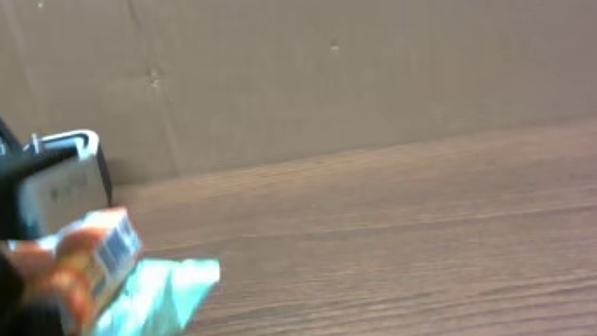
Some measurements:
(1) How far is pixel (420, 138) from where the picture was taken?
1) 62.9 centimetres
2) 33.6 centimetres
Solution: 1
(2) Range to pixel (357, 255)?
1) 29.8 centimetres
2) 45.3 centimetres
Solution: 2
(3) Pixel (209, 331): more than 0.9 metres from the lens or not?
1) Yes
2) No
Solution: 2
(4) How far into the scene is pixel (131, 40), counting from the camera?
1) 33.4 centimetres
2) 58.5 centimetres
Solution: 2
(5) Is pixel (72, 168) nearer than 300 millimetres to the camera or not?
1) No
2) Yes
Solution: 2
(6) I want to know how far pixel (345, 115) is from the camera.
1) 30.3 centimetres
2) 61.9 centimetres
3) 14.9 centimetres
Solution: 2
